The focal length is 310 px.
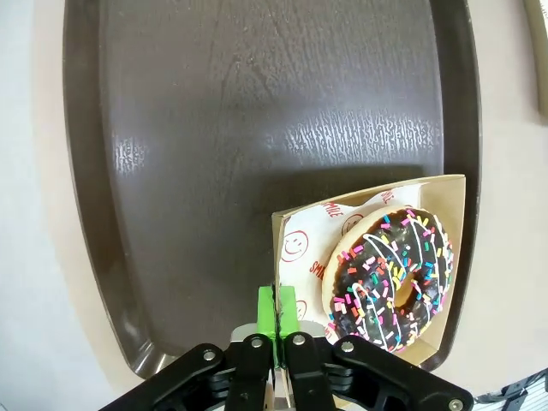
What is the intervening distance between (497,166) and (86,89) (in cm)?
32.7

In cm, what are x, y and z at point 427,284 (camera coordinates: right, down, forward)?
(9.4, 4.6, 17.0)

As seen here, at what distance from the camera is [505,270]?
0.739 ft

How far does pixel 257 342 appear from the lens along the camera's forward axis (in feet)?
0.342

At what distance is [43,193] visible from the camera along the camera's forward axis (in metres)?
0.229

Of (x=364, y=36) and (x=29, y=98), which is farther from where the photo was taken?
(x=29, y=98)

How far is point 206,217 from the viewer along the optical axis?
0.222 m

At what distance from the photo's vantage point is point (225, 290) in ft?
0.778

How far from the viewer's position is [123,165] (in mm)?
214

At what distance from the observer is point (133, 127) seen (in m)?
0.207

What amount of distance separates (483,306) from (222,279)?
0.790 feet

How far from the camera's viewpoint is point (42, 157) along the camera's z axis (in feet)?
0.722

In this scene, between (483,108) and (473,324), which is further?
(473,324)

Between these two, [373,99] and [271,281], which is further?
[271,281]

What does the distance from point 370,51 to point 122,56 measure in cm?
17.8

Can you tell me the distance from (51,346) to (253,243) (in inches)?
11.70

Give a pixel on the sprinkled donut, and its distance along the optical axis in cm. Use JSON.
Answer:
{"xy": [368, 283], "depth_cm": 15.8}

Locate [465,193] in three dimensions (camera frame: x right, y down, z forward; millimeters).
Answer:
(133, -11, 187)
